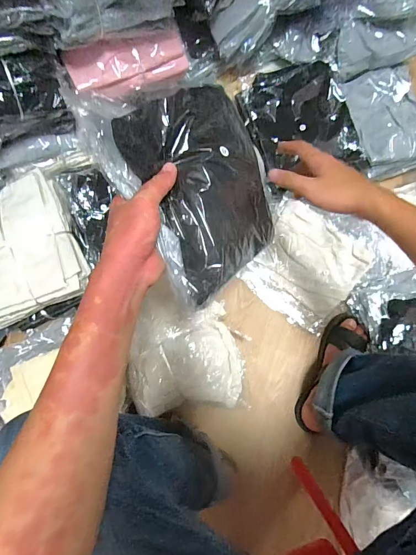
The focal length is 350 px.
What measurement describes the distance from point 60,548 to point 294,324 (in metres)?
0.63

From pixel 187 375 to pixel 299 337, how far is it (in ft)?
0.92

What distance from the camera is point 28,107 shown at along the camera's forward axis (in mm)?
635

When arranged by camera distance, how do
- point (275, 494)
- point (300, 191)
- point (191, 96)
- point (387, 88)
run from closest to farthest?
point (191, 96)
point (300, 191)
point (275, 494)
point (387, 88)

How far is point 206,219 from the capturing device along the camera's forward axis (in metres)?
0.39

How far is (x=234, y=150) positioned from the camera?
0.42 meters

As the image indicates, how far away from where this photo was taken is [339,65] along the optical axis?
782mm

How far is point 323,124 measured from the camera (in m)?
0.73

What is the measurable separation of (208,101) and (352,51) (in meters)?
0.57

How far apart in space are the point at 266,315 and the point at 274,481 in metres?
0.35

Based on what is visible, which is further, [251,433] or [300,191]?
[251,433]

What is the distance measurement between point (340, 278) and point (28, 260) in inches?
25.21

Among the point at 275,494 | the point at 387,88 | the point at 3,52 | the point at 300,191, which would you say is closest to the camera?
the point at 300,191

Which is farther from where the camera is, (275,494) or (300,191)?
(275,494)

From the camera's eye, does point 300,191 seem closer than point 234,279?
Yes

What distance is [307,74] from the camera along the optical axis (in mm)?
749

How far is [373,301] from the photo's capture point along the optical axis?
28.14 inches

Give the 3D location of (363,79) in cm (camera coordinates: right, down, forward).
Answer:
(36.0, -45.9, 80.5)

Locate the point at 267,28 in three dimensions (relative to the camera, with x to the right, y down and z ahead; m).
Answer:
(0.125, -0.523, 0.731)

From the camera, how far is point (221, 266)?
38.7cm

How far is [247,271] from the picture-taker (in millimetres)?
796

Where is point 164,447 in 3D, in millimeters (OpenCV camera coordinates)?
(-60, 231, 472)

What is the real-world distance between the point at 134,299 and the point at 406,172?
80.8cm
